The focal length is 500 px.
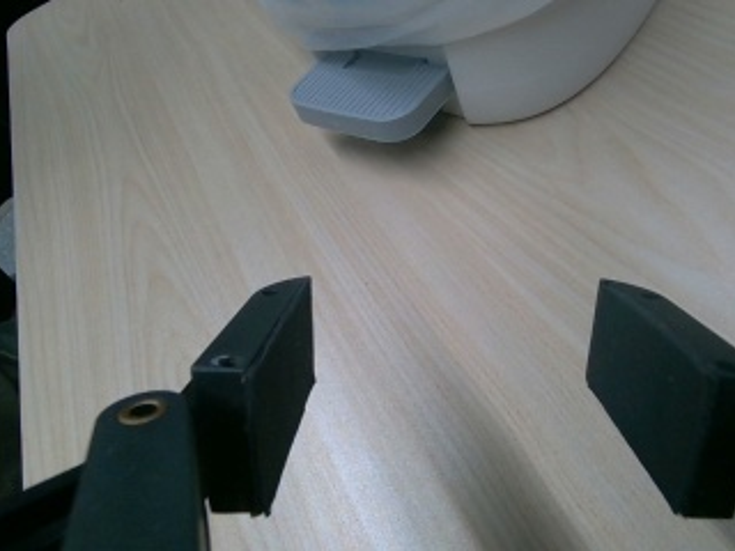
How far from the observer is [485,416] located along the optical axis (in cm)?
14.5

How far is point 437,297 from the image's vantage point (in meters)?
0.173

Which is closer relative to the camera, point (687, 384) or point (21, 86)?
point (687, 384)

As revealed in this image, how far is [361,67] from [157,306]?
13.4 cm

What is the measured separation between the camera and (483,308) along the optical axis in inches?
6.48

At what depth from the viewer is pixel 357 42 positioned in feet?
0.636

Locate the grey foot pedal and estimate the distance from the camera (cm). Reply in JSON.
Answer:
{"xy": [370, 97], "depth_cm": 19.8}

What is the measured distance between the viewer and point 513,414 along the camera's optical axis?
5.62 inches

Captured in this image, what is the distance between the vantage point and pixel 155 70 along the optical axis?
1.135 ft

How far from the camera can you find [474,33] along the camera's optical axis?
0.167 metres

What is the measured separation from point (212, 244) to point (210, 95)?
12.1 cm

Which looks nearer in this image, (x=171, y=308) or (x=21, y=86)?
(x=171, y=308)

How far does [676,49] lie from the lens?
0.198 m

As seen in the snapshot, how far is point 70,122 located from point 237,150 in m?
0.158

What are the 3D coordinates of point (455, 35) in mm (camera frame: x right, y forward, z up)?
(30, 169, 82)

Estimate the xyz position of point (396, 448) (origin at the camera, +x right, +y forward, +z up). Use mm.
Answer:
(9, 149, -52)

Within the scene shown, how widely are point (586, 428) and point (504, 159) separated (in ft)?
0.359
